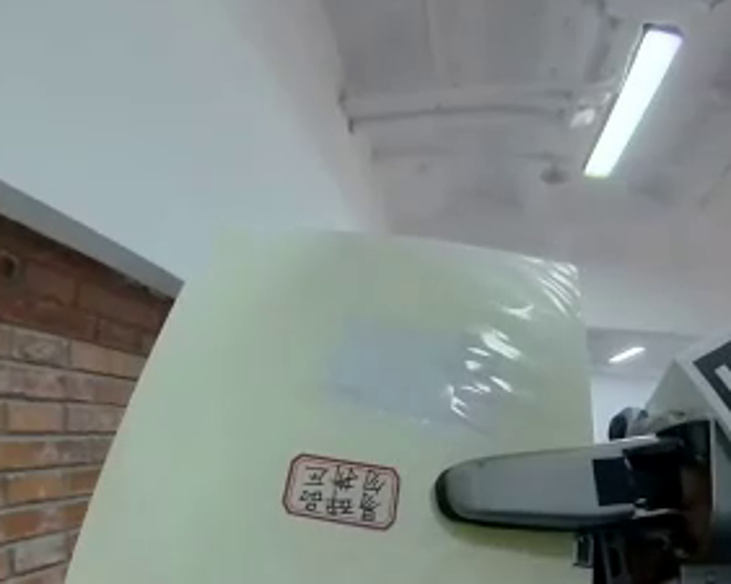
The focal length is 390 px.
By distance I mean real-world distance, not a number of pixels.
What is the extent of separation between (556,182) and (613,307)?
1.286 metres

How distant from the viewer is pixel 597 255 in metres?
3.684

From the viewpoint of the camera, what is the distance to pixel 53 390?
0.550 m

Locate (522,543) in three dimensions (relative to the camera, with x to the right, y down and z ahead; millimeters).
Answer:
(67, 97, 131)

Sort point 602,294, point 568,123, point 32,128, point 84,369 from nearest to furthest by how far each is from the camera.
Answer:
point 32,128 < point 84,369 < point 568,123 < point 602,294

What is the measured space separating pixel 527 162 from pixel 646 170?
1.056 metres

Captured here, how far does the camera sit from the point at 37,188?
44.5cm

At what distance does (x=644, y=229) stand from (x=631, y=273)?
1.576 ft

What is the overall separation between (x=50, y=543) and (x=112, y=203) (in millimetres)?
588

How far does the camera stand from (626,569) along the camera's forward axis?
144 millimetres

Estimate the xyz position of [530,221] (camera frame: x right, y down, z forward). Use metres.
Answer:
(1.590, -0.736, 3.898)

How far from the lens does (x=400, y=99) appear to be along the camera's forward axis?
7.141 ft

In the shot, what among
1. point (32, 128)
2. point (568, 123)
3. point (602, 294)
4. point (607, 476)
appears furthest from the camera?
point (602, 294)

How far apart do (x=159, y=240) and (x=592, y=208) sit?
3.828 metres

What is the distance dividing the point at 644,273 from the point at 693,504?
4315 mm

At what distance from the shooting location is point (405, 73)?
2524 millimetres

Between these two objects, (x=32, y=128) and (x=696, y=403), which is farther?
(x=32, y=128)

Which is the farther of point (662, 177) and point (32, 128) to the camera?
point (662, 177)

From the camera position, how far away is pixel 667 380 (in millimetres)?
155

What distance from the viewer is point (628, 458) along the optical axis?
127 mm

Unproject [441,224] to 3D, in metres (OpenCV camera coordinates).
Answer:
(0.749, -0.679, 4.042)

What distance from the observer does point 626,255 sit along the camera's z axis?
364.0 cm

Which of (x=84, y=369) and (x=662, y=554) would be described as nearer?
(x=662, y=554)
